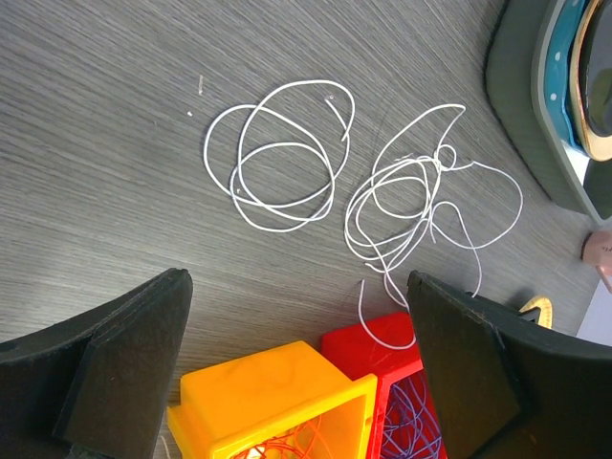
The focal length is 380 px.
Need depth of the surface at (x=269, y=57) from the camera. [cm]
approximately 23.5 cm
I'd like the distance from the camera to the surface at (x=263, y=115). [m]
approximately 0.242 m
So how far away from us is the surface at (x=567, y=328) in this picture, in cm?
approximately 69.9 cm
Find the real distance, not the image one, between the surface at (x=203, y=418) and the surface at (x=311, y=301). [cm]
approximately 12.4 cm
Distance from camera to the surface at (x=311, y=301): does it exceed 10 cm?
yes
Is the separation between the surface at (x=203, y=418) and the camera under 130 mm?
no
